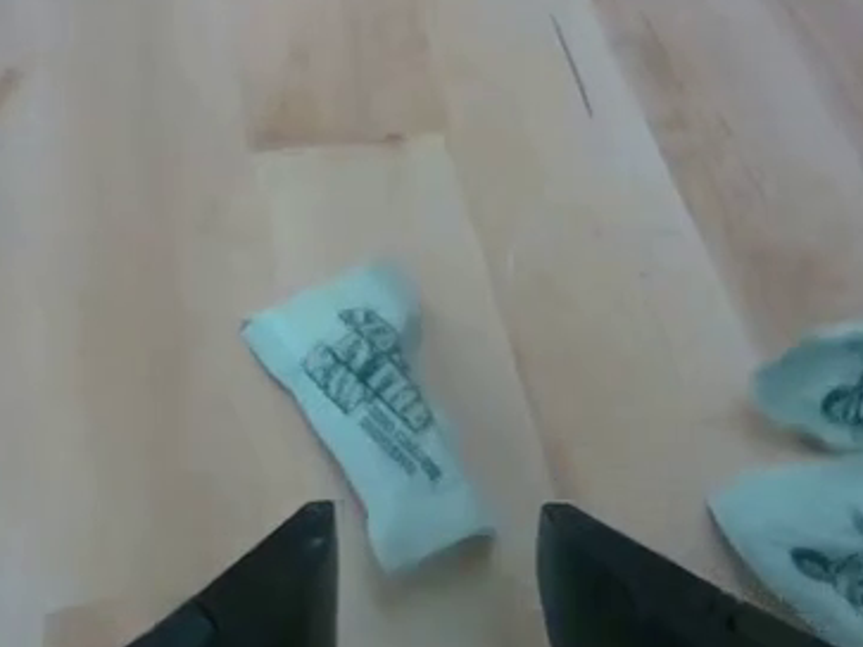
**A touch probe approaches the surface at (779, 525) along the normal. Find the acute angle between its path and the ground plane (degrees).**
71

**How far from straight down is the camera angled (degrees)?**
33

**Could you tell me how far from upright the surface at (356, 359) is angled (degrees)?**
74

